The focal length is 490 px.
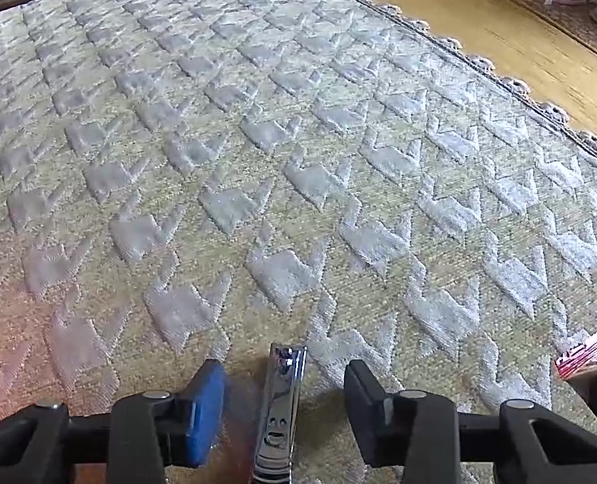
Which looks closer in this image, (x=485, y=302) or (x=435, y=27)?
(x=485, y=302)

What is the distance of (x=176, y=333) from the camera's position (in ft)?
0.58

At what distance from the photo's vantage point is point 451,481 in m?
0.07

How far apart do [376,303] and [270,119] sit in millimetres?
130

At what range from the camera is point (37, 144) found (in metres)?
0.25

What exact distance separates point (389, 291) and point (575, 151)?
0.573 ft

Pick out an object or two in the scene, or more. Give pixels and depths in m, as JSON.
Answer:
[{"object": "quilted cloth", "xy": [257, 132], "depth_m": 0.260}, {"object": "metal nail clipper", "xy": [278, 429], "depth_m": 0.138}, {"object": "mustard tablecloth", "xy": [585, 80], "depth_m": 0.343}, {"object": "candy packet", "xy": [585, 362], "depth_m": 0.135}]

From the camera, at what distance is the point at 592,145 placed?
0.902 ft

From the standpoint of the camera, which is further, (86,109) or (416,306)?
(86,109)

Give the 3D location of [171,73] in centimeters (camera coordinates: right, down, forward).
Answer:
(-8.2, -11.1, 30.2)

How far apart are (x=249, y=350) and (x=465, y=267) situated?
100 mm

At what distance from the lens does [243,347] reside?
0.575 ft

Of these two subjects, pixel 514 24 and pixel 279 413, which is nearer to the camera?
pixel 279 413

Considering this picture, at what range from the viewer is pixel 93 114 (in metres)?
0.27

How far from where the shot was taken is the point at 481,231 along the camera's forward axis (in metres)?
0.22

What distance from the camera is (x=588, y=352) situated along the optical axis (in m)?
0.14

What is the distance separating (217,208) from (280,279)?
1.93 inches

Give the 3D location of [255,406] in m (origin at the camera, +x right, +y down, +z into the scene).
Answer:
(-0.014, 0.056, 0.160)
